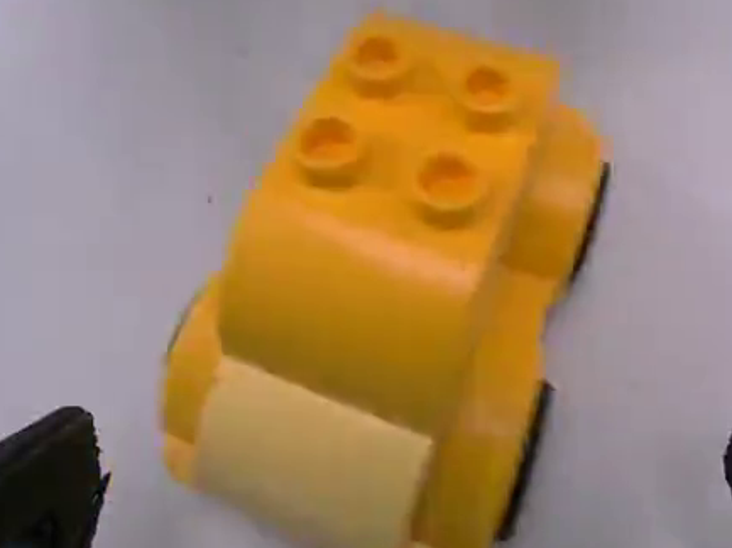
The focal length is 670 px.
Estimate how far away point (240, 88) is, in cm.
17.3
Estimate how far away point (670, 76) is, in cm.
17.5
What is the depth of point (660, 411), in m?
0.127
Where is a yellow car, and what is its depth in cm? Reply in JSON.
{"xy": [377, 291], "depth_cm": 8.3}
